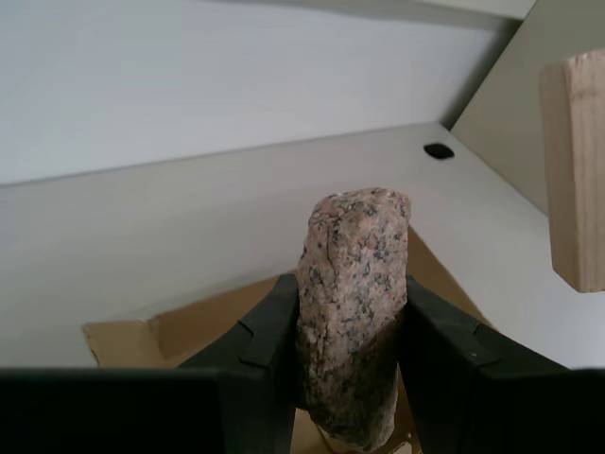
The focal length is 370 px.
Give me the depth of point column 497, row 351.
~6.3 cm.
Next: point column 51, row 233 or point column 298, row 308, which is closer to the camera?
Point column 298, row 308.
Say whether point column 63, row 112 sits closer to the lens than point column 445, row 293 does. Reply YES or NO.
NO.
